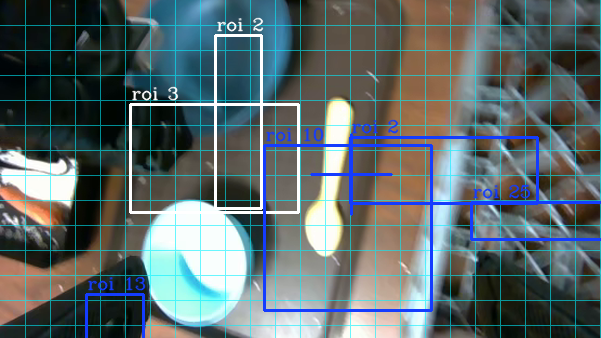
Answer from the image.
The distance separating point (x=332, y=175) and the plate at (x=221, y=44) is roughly 8.5 inches.
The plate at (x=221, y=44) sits 16.8 inches from the camera.
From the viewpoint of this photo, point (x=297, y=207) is 15.0 inches away.
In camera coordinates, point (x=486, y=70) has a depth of 13.0 inches.
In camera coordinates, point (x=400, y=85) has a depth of 14.2 inches.
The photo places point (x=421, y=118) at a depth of 13.8 inches.
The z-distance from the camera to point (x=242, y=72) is 16.3 inches.
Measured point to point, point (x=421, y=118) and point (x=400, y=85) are 1.6 inches apart.
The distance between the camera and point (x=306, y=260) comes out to 14.7 inches.
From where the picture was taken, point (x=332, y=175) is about 14.5 inches away.
